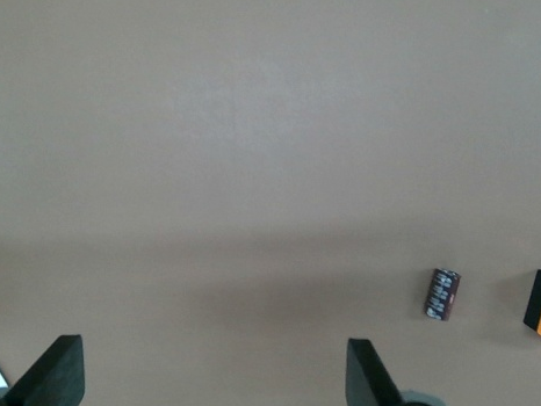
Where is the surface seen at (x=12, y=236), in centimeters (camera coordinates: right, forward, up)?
(-35.8, 60.4, -4.6)

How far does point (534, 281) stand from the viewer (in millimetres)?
611

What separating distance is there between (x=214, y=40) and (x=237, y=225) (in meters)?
0.25

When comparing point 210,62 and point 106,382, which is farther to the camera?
point 106,382

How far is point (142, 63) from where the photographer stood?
1.901 ft

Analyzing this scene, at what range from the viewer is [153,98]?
1.917ft

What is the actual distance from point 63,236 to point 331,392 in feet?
1.40

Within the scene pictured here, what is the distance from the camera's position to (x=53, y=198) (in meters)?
0.60

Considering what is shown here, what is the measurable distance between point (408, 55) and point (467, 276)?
30.2 centimetres

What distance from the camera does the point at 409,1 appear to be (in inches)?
22.52

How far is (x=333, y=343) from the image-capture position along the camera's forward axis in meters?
0.62

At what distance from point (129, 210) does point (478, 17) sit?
0.52 meters

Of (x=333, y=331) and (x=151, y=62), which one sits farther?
(x=333, y=331)

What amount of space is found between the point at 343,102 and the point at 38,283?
0.48 meters

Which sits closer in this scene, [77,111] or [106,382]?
[77,111]

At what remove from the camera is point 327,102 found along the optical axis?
1.921 ft

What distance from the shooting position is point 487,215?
60.2 centimetres

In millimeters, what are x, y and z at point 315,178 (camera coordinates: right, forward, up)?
(58, 596, 33)

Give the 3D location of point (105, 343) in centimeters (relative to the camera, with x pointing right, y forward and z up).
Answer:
(-23.1, 62.0, -19.6)

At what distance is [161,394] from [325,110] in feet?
1.48

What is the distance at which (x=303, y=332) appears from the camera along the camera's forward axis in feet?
2.03
